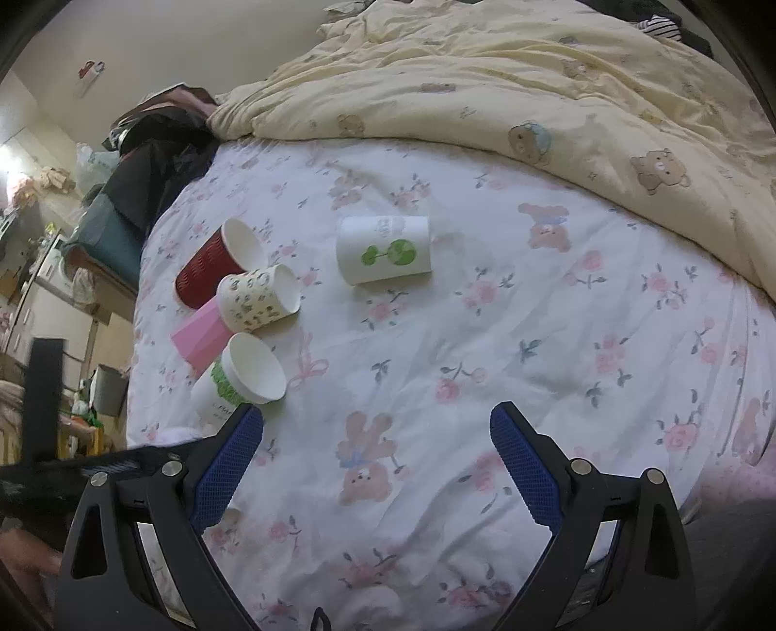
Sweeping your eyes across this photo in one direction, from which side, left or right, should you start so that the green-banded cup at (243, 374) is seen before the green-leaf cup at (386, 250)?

Left

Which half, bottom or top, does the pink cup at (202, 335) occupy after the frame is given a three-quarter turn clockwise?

Bottom

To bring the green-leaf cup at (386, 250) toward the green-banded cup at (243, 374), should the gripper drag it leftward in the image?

Yes

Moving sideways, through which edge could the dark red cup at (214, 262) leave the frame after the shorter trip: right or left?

Left

